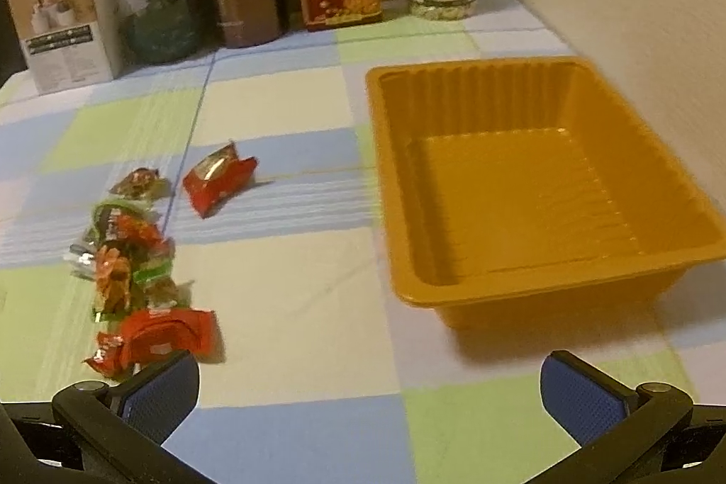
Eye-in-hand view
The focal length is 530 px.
Which would take fewer copies to span the length of a table: the red snack packet at column 222, row 173 or the orange tray at column 530, row 195?
the orange tray
Which edge of the photo, left or right, is the orange tray at column 530, row 195 farther from?
left
